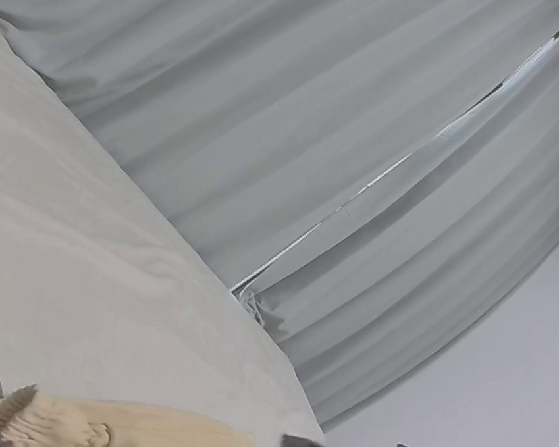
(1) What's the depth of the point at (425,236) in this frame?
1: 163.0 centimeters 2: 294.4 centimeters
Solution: 1
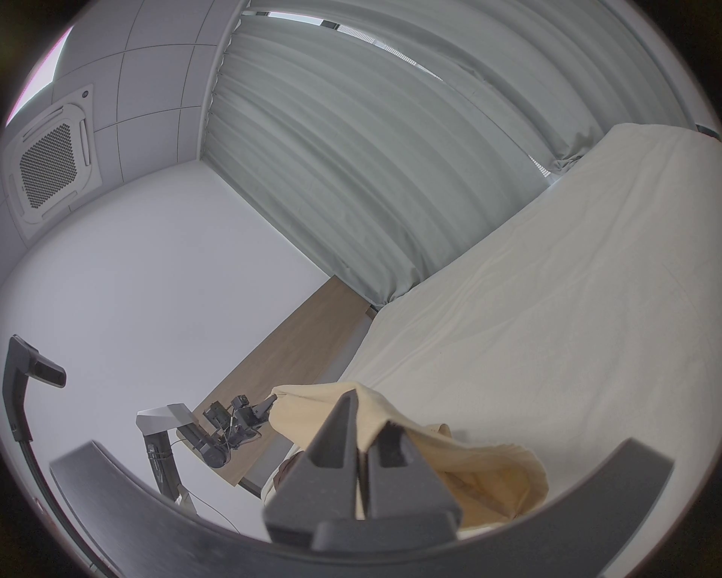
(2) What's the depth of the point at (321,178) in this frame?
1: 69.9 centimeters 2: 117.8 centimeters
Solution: 2
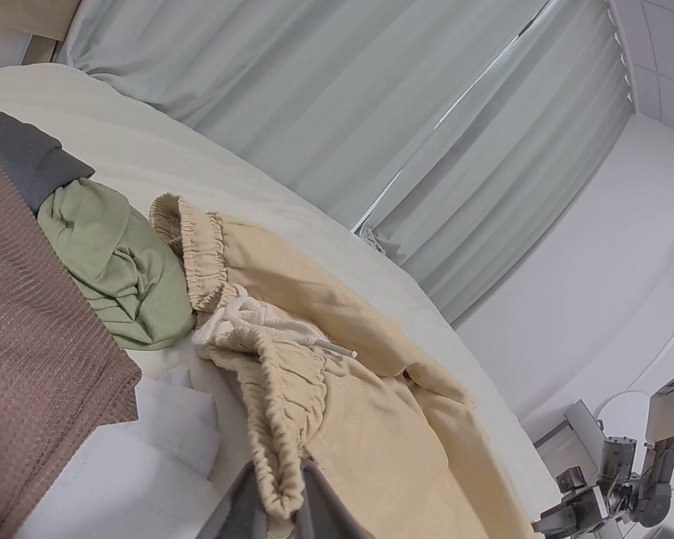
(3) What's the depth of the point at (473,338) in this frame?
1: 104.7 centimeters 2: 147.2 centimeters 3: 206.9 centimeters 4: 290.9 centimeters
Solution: 3
